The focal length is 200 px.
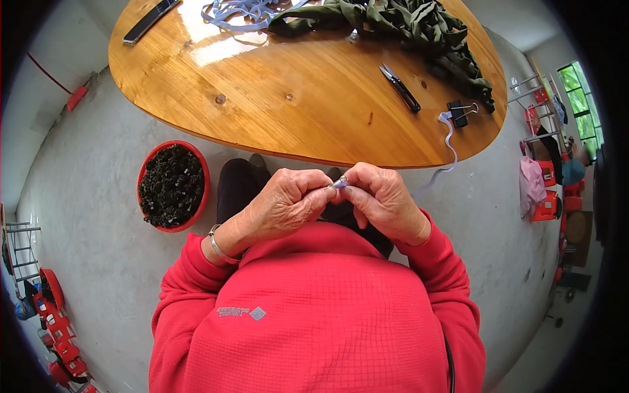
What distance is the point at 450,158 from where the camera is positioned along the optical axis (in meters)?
0.281

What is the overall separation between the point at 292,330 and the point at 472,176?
1526 millimetres

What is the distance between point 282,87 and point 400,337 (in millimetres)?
342

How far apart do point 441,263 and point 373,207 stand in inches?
5.77

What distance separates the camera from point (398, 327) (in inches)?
6.15

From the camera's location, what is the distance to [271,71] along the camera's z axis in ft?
0.853

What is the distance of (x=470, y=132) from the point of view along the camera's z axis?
11.15 inches

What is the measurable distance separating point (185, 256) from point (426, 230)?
312 millimetres

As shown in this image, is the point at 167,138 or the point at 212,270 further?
the point at 167,138

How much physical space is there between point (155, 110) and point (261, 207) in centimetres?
25.3

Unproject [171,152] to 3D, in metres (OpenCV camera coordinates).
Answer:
(-0.611, -0.203, 0.797)

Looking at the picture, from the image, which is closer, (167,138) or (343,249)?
(343,249)

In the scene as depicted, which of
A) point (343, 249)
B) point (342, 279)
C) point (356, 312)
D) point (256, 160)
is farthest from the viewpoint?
point (256, 160)

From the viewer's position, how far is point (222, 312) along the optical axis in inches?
6.39

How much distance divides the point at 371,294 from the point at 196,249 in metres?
0.222

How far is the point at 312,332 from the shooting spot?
150mm

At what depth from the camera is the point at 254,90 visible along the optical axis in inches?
10.11

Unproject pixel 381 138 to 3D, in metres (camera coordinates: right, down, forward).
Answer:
(0.116, -0.083, 0.270)

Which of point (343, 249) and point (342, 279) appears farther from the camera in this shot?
point (343, 249)

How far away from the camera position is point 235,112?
25.4 cm

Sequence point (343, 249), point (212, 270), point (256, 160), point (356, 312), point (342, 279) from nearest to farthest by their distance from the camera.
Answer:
1. point (356, 312)
2. point (342, 279)
3. point (212, 270)
4. point (343, 249)
5. point (256, 160)

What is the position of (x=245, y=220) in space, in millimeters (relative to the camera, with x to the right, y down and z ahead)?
(-58, 26, 207)

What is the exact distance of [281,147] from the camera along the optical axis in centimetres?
25.8
